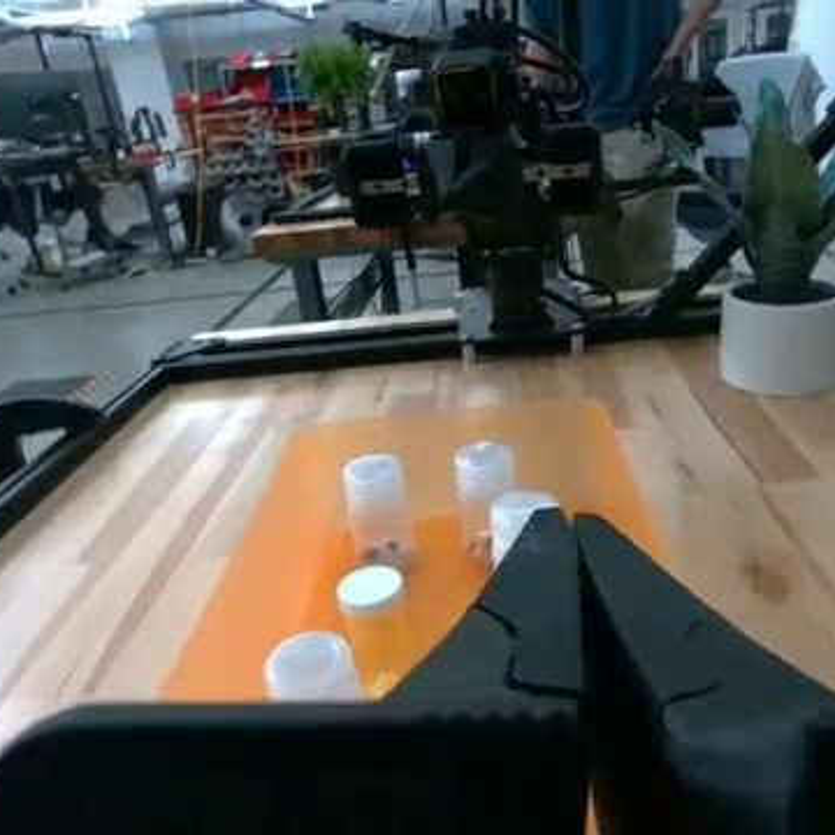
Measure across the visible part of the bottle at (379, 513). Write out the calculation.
Physical size: about 3.1 cm
Edges: (349, 518), (406, 509)
Apparent size = sqrt((406 - 349)^2 + (518 - 509)^2) = 58 px
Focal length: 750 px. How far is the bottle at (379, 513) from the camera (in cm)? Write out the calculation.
Distance from the camera = focal length * physical size / apparent size = 750 * 3.1 / 58 = 40.1 cm
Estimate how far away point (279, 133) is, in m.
3.992
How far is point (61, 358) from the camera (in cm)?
338.8
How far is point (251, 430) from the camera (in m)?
0.637
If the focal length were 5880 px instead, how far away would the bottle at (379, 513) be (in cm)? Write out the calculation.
Distance from the camera = focal length * physical size / apparent size = 5880 * 3.1 / 58 = 314.3 cm
